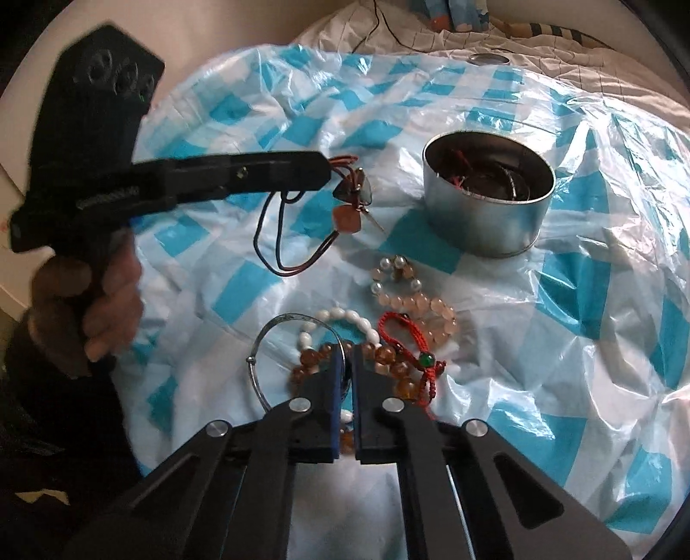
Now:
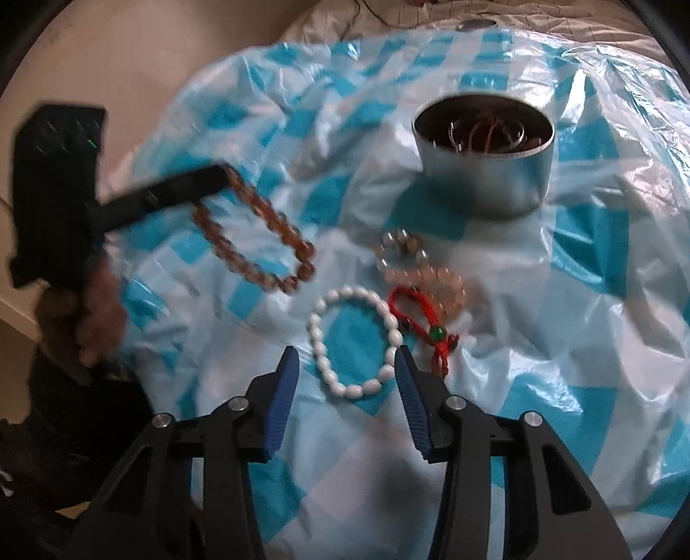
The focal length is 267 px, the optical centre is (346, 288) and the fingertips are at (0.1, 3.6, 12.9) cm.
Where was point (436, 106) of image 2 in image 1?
[444, 139]
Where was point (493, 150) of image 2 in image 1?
[493, 189]
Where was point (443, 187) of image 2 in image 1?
[442, 219]
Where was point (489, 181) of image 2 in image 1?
[487, 219]
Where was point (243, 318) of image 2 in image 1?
[228, 322]
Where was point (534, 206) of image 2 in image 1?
[525, 248]
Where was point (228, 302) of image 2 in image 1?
[213, 303]
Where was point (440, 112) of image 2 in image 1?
[448, 145]
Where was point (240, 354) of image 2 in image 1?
[223, 358]
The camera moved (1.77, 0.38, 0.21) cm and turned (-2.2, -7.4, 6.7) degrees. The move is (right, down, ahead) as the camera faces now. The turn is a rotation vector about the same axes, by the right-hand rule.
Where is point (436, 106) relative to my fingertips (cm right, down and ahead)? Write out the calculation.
In image 1: (444, 139)
Lens distortion: too large to triangulate
Depth by eye ≈ 15.8 cm
Right of the camera ≈ 6.8 cm
Down from the camera ≈ -13.8 cm
From the fingertips = (right, down, depth) - fingertips = (6.8, -13.8, 15.8) - (0.1, 3.6, 12.9) = (6.7, -17.4, 2.9) cm
Between the fingers? no
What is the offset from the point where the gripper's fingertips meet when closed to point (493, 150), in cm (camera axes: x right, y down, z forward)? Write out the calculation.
In image 1: (493, 189)
Lens distortion: too large to triangulate
Depth by eye ≈ 13.6 cm
Right of the camera ≈ 9.6 cm
Down from the camera ≈ -9.0 cm
From the fingertips = (right, down, depth) - fingertips = (9.6, -9.0, 13.6) - (0.1, 3.6, 12.9) = (9.5, -12.6, 0.7) cm
Between the fingers? no
